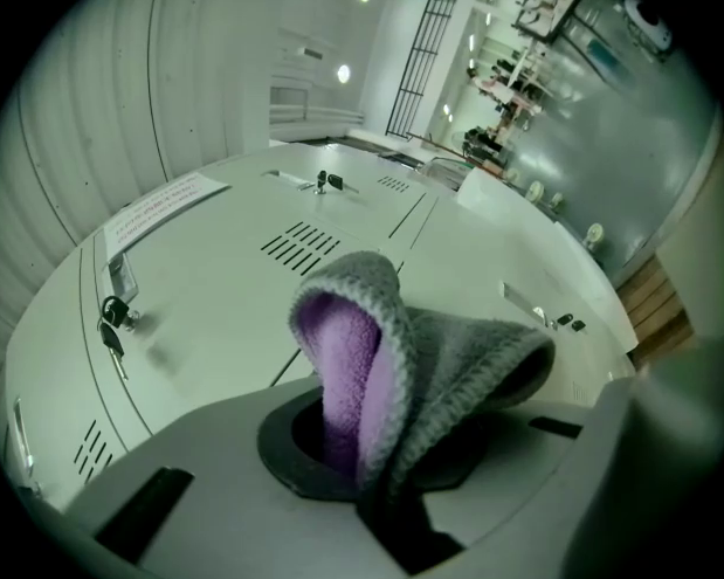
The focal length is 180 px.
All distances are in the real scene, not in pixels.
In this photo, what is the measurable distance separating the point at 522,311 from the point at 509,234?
295 millimetres

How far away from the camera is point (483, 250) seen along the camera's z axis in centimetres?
26.9

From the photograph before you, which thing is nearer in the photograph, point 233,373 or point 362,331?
point 362,331

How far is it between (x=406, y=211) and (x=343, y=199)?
0.356 feet

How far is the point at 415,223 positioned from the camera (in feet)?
0.856

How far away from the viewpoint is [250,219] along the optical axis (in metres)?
0.186

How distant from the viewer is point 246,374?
0.321 feet

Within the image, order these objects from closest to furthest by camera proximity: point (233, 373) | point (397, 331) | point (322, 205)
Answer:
point (397, 331)
point (233, 373)
point (322, 205)

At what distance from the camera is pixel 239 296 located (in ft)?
0.421

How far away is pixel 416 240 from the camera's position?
0.232 metres

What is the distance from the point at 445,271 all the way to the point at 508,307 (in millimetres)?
105

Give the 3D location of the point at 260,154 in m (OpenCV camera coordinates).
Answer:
(-0.252, -0.332, 0.335)

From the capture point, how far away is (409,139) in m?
4.267

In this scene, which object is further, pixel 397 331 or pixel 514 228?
pixel 514 228

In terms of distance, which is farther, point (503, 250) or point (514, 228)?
point (514, 228)

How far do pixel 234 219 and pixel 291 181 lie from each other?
5.33 inches

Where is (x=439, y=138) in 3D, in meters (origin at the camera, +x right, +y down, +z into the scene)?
(2.392, -4.666, 4.172)

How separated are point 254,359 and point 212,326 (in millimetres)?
44

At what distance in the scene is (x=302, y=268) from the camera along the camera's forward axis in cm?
16.0

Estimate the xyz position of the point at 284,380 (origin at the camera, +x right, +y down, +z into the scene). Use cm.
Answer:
(-5.0, 6.0, 10.3)

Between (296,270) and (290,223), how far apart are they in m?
0.076

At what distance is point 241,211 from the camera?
192 mm

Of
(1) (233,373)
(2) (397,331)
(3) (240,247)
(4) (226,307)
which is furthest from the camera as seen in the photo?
(3) (240,247)
